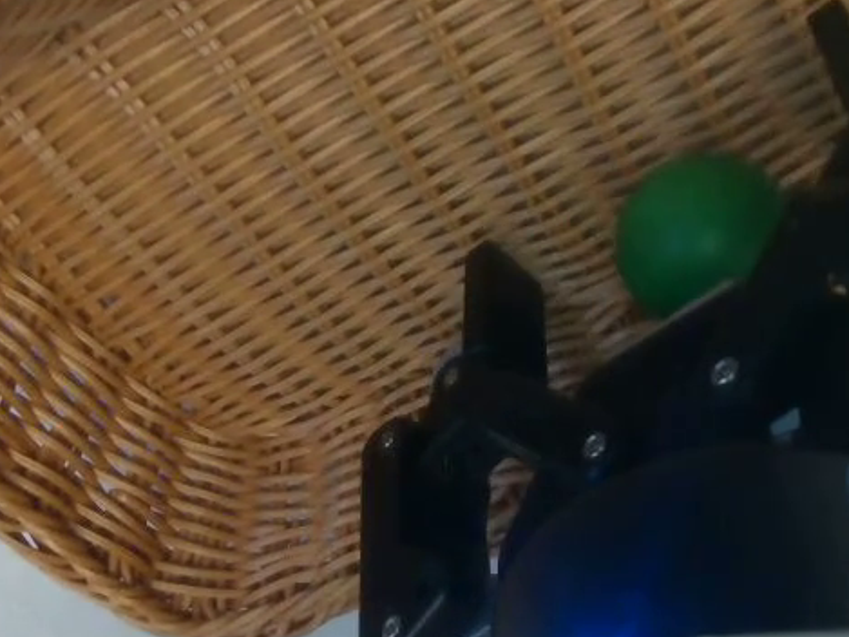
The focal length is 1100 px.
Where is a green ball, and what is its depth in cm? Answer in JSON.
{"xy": [694, 230], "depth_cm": 25.0}
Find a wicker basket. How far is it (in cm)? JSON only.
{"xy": [259, 80], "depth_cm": 27.4}
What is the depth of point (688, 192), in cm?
25.4
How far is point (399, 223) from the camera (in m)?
0.294
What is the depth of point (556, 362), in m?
0.313
